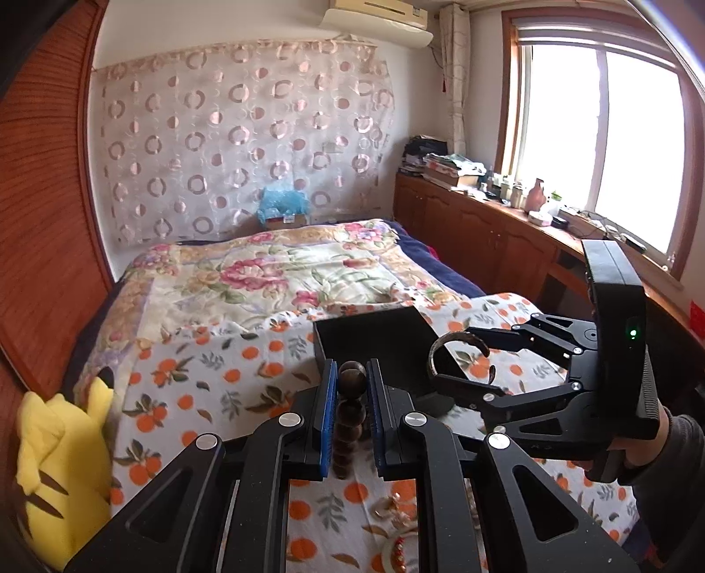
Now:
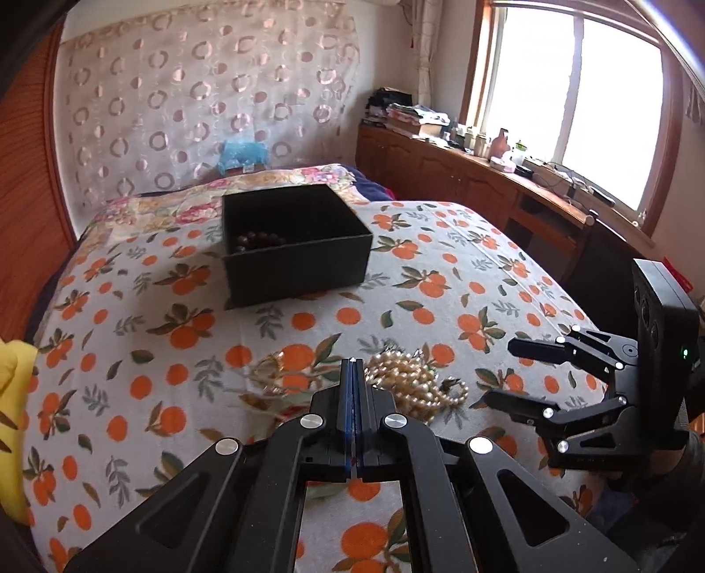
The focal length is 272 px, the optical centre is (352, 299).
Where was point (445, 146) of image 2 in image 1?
[483, 198]
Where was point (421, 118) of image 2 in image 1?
[459, 170]
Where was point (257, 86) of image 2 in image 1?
[295, 133]
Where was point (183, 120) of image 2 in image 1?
[222, 164]
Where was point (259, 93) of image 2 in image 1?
[298, 140]
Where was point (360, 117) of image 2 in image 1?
[397, 166]
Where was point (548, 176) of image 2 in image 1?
[582, 226]
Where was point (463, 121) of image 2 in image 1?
[498, 170]
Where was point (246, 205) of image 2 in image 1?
[337, 331]
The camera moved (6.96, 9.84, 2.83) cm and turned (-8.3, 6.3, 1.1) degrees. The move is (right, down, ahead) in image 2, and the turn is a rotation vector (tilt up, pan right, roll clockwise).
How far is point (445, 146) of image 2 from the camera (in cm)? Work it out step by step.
In image 1: (483, 198)
Lens distortion: too large to triangulate
Estimated depth ≈ 145.9 cm
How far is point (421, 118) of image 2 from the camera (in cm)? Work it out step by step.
In image 1: (459, 170)
Lens distortion: too large to triangulate
Estimated depth ≈ 144.6 cm
